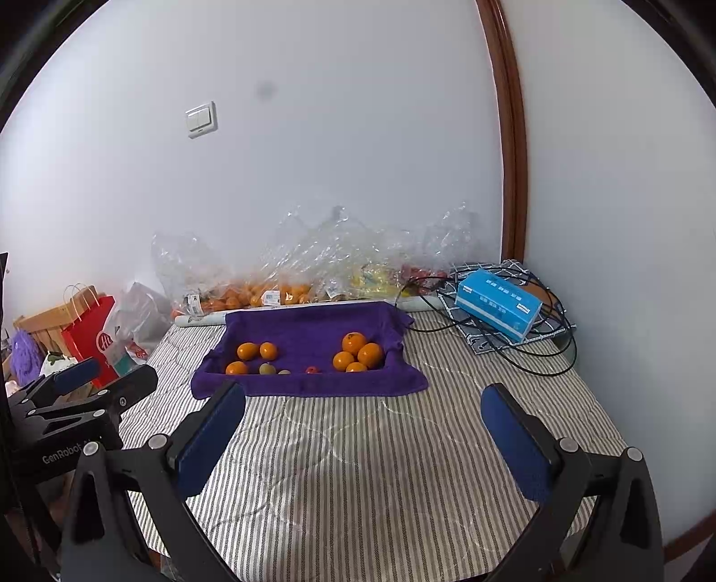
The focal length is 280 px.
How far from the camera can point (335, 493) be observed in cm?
26.3

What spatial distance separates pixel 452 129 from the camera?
0.590 metres

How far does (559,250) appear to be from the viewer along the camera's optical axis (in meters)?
0.508

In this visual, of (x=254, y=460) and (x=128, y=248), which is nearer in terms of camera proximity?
(x=254, y=460)

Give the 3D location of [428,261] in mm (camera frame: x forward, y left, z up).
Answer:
(636, -165, 69)

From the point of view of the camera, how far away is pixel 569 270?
47.4cm

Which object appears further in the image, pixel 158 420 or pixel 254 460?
pixel 158 420

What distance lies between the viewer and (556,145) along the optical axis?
0.429 metres

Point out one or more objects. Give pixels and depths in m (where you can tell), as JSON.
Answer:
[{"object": "purple towel", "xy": [313, 327], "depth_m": 0.571}, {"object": "red paper bag", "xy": [90, 336]}, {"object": "greenish fruit", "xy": [267, 368], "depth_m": 0.441}, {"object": "blue tissue box", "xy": [498, 304], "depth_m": 0.449}, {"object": "small red fruit", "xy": [312, 370], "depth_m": 0.434}]

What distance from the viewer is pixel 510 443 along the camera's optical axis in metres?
0.077

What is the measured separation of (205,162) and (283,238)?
0.313 meters

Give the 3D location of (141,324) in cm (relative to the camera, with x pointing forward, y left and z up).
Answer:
(62.7, 63.6, -8.8)

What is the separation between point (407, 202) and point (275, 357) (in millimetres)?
483

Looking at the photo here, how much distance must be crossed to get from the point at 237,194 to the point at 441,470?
728 millimetres

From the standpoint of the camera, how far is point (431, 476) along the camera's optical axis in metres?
0.269

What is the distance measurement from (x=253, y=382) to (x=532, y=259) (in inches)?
28.14

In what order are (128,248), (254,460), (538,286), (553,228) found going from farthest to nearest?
(128,248), (538,286), (553,228), (254,460)

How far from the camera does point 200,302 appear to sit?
601mm
